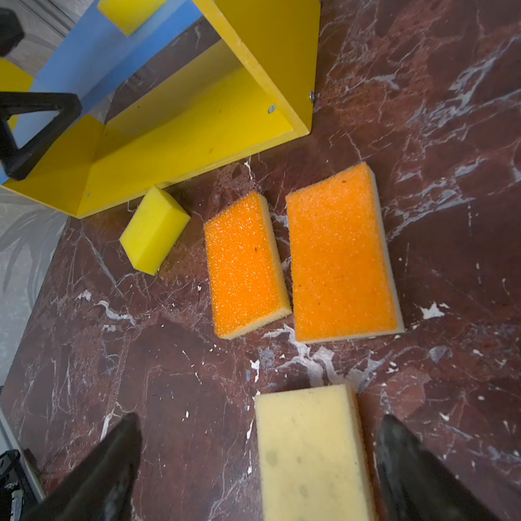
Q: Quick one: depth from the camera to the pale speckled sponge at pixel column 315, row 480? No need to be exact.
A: 18 cm
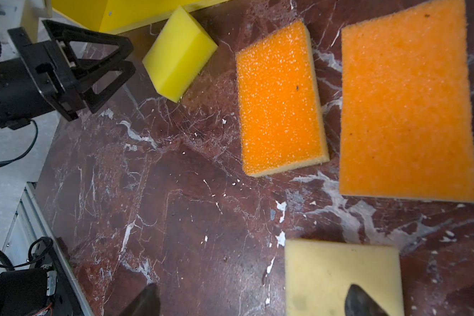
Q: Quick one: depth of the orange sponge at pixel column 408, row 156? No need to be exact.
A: 14 cm
